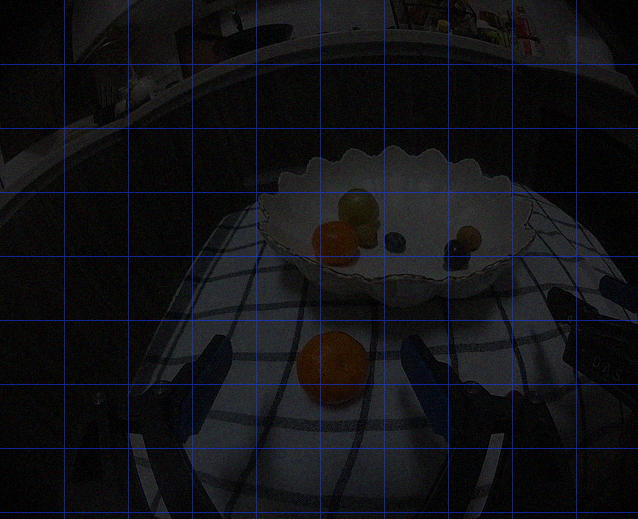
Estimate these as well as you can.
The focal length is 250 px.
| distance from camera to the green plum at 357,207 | 253 mm. |
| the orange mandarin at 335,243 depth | 222 mm. |
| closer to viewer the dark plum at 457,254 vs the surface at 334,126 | The dark plum at 457,254. |
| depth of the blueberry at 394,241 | 232 mm. |
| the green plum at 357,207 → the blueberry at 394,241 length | 55 mm. |
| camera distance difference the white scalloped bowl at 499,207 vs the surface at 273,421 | 70 mm. |
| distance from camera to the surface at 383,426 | 127 mm. |
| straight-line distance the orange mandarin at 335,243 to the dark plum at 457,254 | 113 mm. |
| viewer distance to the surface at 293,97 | 543 mm. |
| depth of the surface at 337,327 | 194 mm. |
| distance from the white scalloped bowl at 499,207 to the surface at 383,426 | 248 mm. |
